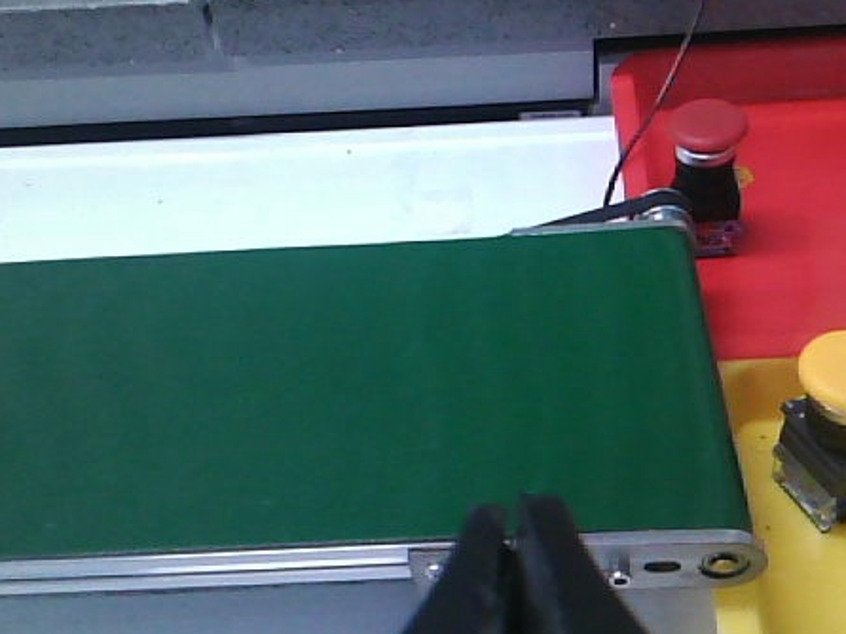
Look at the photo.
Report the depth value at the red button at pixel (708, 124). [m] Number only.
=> 0.439
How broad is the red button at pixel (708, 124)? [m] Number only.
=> 0.035
